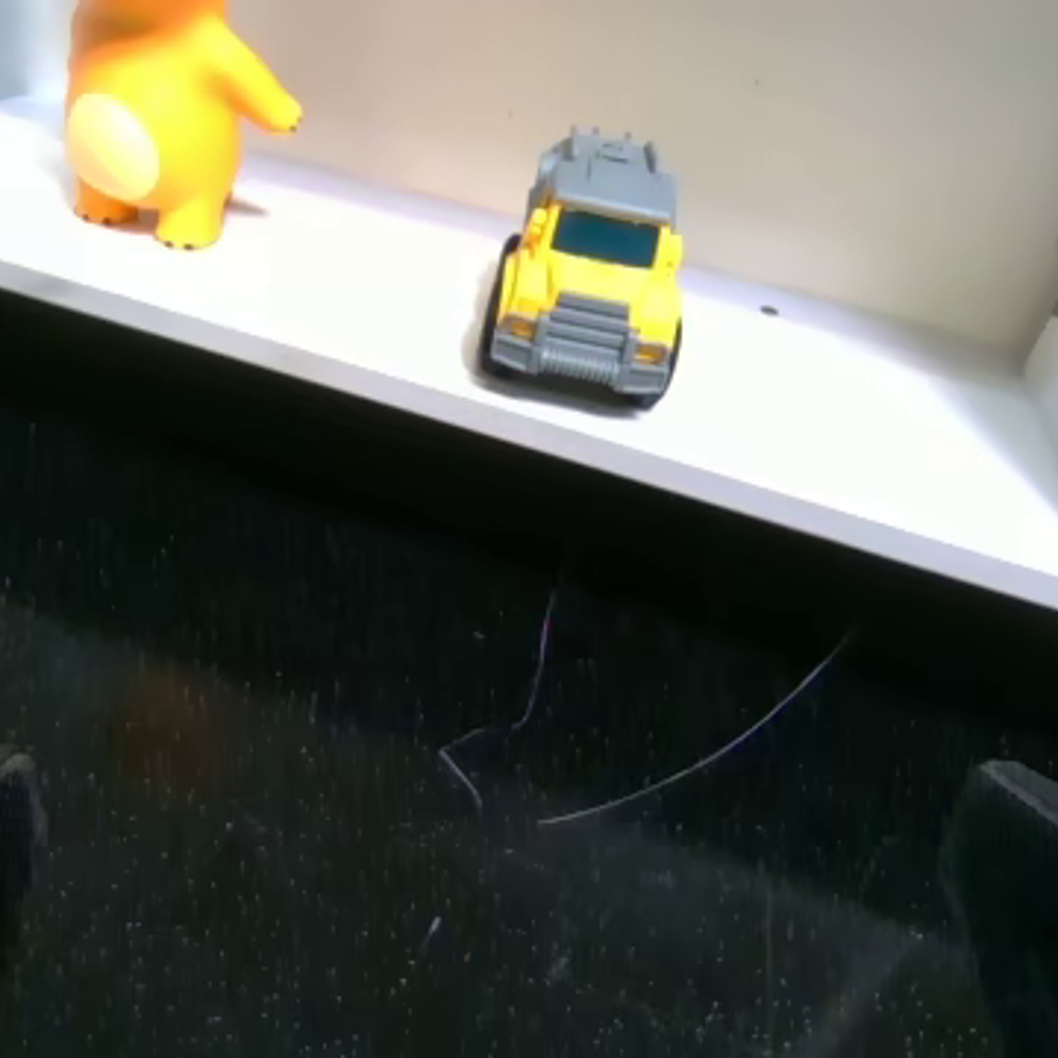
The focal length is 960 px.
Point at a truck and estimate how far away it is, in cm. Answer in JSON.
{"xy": [592, 271], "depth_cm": 29.1}
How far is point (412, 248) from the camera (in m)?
0.41
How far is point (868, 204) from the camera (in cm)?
41.8
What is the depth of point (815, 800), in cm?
31.1
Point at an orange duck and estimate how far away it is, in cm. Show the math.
Pixel: (168, 121)
Opposite edges: (66, 124), (298, 124)
Size in the image = 298 - 66 = 232 px
Physical size ≈ 8.6 cm
Distance = focal length * physical size / size in the image = 960 * 8.6 / 232 = 35.6 cm
